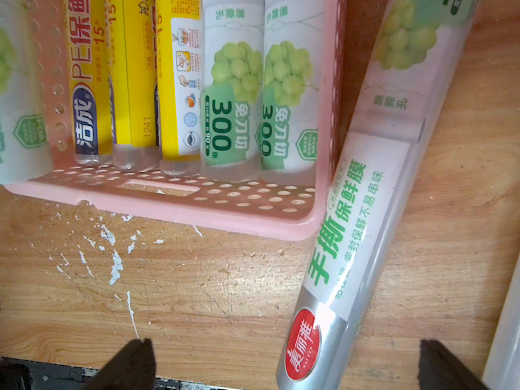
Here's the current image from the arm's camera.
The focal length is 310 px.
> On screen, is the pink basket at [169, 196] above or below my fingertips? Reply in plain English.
In the picture, the pink basket at [169, 196] is above the fingertips.
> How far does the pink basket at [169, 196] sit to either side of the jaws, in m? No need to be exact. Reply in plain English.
Measured left/right from the fingertips, the pink basket at [169, 196] sits 0.08 meters to the left.
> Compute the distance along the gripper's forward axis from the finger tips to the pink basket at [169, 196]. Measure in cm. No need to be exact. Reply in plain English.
Moving straight along its axis, the tool tip reaches the level of the pink basket at [169, 196] after 11 centimeters.
